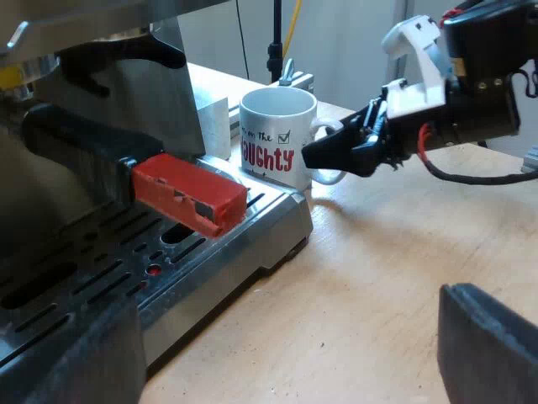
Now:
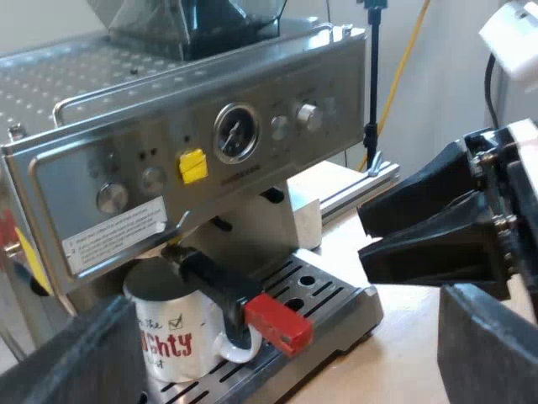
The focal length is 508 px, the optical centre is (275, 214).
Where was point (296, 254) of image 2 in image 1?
[202, 160]
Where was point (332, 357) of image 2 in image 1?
[254, 278]
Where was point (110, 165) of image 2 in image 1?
out of view
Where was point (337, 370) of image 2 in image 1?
[261, 293]
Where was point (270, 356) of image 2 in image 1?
[174, 276]
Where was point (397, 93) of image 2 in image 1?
[300, 14]
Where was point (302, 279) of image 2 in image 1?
hidden
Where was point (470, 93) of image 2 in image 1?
[377, 14]
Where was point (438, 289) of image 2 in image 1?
[369, 199]
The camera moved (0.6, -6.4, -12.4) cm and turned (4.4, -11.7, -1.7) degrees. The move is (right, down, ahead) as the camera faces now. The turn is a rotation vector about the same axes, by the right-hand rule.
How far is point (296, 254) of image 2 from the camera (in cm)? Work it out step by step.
In image 1: (202, 160)
Lens distortion: small
Without the rotation = (202, 160) rotated by (-4.4, 11.7, 1.7) degrees = (307, 199)
Shift in y = 199 − 254 = -55 px
Pixels from centre = 199 − 214 = -15 px
Depth = (focal length × move down − pixels from centre × move ahead) / shift = (508 × (-6.4) − (-15) × (-12.4)) / (-55) = (-3251.2 − 186) / (-55) = -3437.2 / (-55) = 62.5 cm
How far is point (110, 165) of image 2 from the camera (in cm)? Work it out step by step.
In image 1: out of view, so can't triangulate
Estimated depth ≈ 31.3 cm
